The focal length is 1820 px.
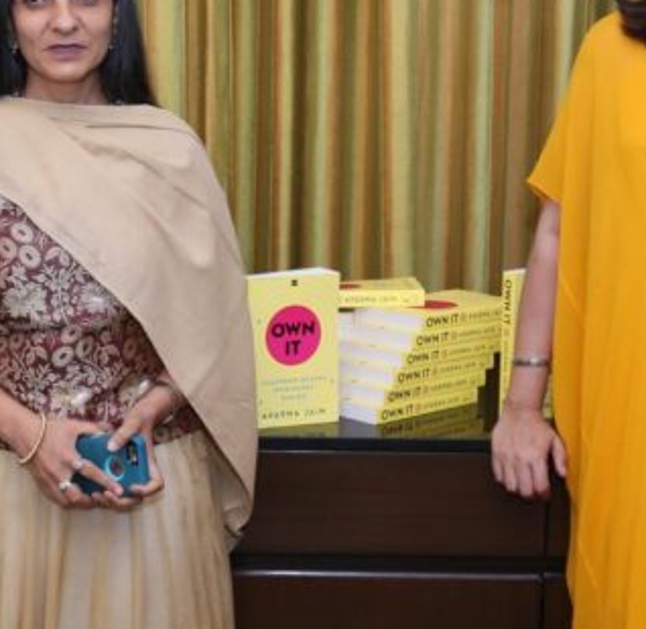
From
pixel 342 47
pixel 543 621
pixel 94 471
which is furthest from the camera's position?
pixel 342 47

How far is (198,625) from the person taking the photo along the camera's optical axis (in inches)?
92.2

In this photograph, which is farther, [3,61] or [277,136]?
[277,136]

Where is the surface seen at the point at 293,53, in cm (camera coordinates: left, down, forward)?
(5, -44, 310)

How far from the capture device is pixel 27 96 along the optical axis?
91.9 inches

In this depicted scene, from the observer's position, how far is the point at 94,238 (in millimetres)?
2224

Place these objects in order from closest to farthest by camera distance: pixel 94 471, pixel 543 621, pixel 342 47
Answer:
pixel 94 471
pixel 543 621
pixel 342 47

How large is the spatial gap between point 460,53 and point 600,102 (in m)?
0.82

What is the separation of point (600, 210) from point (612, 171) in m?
0.05

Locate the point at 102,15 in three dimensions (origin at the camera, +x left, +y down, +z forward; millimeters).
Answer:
(274, -371, 2280)

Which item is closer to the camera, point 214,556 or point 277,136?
point 214,556

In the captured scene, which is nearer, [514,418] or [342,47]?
[514,418]

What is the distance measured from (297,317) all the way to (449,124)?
2.07ft

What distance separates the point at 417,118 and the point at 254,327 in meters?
0.65

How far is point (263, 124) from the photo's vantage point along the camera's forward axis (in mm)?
3163

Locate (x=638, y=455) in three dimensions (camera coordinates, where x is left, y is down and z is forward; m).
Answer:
(-0.39, 0.18, 2.29)

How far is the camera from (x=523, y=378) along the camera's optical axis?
2457mm

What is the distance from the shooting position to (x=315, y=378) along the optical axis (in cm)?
266

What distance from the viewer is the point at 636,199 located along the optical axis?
227 centimetres

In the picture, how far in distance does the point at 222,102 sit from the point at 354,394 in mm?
651

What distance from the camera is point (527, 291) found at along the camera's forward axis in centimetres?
243

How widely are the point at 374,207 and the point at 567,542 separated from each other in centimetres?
83

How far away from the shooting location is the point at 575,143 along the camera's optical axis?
7.78 feet
